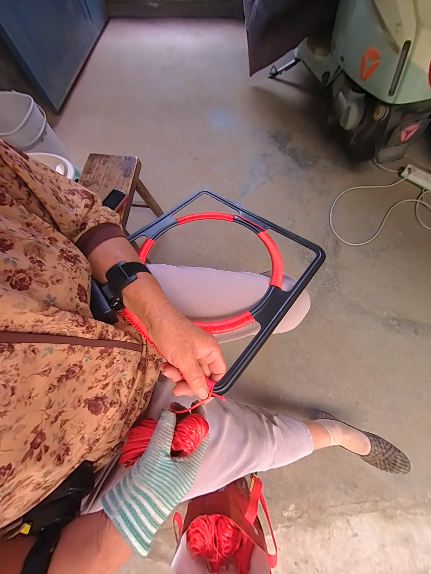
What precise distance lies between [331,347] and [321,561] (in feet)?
2.174

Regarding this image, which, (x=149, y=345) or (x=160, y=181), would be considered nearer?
(x=149, y=345)

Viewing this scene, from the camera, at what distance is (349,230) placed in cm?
97.9

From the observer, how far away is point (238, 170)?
1.112 meters

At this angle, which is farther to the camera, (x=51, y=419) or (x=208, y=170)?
(x=208, y=170)

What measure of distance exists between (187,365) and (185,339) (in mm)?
30

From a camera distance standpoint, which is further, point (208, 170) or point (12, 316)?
point (208, 170)

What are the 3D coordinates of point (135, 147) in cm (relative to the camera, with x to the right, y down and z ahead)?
(-51.5, -90.1, 120.9)

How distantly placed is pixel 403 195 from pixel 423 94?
47.7cm

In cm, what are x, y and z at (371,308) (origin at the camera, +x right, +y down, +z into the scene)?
(70.4, 9.8, 84.1)

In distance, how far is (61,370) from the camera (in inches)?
7.44

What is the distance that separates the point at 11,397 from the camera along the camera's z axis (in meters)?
0.149

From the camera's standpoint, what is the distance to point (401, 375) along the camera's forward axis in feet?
2.495

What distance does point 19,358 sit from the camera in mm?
157

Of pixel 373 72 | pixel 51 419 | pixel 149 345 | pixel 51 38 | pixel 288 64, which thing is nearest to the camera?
pixel 51 419

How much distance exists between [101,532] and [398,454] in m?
0.774

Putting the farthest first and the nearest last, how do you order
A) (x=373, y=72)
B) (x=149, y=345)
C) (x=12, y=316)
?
(x=373, y=72)
(x=149, y=345)
(x=12, y=316)

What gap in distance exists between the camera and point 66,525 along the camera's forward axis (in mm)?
208

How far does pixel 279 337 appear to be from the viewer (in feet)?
2.596

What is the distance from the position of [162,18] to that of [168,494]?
305.9 cm

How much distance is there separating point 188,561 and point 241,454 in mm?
338

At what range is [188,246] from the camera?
0.934 meters

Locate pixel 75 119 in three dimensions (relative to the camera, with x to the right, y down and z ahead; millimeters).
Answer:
(-888, -1059, 1183)
